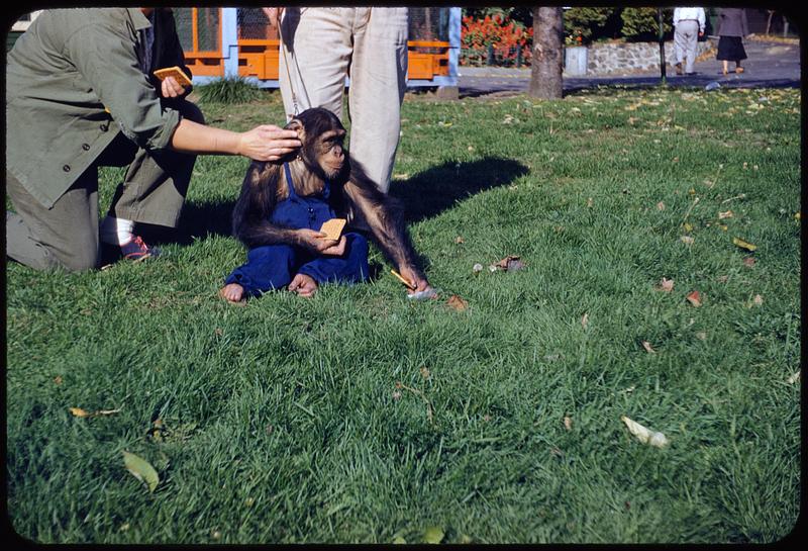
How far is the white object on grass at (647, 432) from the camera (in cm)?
271.7
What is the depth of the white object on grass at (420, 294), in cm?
401.4
